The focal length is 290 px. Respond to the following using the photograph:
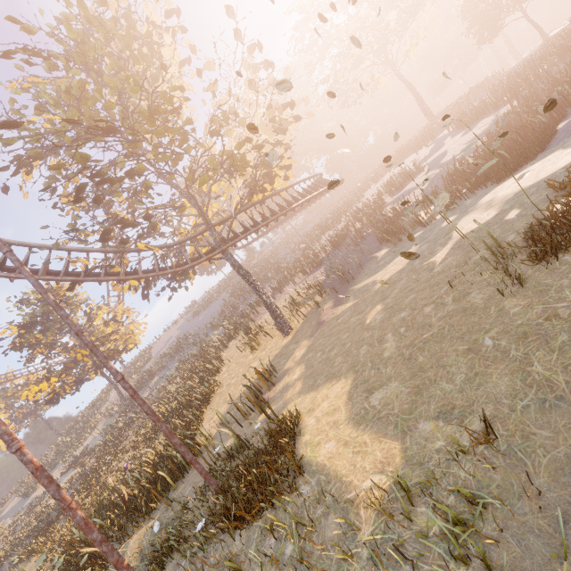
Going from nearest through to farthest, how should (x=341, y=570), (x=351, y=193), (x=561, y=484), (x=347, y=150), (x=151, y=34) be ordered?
(x=561, y=484) → (x=341, y=570) → (x=347, y=150) → (x=151, y=34) → (x=351, y=193)

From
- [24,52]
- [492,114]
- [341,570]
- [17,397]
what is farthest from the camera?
[17,397]

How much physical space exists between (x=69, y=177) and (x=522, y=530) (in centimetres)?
2212

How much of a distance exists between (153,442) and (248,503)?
18474 mm

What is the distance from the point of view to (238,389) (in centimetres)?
1586

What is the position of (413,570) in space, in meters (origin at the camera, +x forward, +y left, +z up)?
(2.98, -1.34, -2.98)

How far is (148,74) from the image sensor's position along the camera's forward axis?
50.3 feet

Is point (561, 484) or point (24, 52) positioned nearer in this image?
point (561, 484)

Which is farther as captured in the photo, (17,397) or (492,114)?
(17,397)

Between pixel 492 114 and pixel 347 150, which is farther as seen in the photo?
pixel 492 114

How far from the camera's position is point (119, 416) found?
108ft

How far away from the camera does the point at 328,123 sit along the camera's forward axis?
78562 mm

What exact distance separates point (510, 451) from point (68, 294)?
1381 inches

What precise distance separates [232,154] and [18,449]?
12241 millimetres

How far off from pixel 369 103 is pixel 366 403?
87.8 m

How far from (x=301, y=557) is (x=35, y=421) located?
210ft

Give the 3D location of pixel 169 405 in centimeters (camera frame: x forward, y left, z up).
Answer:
(2242, 914, -942)

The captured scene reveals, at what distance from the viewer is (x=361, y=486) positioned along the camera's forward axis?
13.9ft

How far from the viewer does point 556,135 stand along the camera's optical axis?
11469mm

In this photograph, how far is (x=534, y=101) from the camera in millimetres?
17797

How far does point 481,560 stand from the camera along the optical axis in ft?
8.29

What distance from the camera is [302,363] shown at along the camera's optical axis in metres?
11.8

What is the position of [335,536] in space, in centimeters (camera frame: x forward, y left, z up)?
(386, -68, -339)
